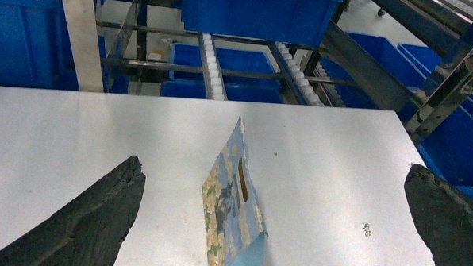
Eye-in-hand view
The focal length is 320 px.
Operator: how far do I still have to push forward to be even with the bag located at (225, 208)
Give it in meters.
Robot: 0.164 m
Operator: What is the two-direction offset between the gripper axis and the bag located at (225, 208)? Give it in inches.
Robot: 1.3 in left, 8.2 in down
